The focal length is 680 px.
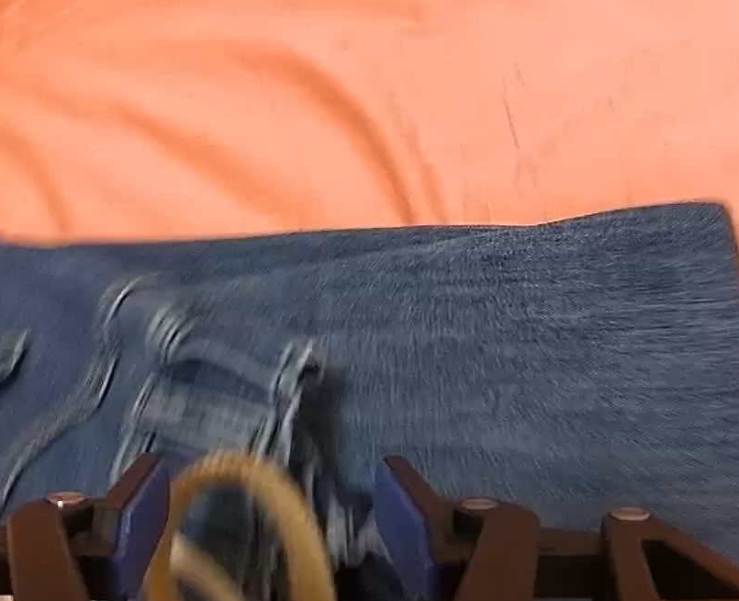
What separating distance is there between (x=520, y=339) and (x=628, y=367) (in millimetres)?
41

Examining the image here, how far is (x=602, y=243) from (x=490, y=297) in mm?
49

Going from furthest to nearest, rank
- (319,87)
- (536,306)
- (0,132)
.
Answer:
(0,132) → (319,87) → (536,306)

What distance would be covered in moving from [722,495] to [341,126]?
9.34 inches

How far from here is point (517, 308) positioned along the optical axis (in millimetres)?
250

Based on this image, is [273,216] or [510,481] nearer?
[510,481]

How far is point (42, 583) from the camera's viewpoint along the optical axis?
6.5 centimetres

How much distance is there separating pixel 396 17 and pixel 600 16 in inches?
4.48

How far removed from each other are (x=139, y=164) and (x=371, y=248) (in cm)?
16.1

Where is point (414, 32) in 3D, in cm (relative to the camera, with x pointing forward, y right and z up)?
(34.9, 2.7, 14.4)

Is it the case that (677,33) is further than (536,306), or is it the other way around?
(677,33)

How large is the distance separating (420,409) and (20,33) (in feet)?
1.662

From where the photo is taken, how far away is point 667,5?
31.0 cm

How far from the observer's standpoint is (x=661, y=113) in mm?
278

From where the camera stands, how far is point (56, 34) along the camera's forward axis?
48.3 cm

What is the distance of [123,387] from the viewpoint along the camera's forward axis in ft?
0.765

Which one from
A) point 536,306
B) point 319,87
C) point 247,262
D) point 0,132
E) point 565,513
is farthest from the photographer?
point 0,132

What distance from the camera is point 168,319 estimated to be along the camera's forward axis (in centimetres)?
24.4

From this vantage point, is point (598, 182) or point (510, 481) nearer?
point (510, 481)

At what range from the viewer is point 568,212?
0.874 ft

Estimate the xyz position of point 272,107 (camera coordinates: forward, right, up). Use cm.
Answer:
(35.0, -5.0, 10.3)

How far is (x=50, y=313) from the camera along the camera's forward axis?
27.4 centimetres

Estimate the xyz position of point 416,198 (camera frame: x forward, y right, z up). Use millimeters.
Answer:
(291, 21, 44)
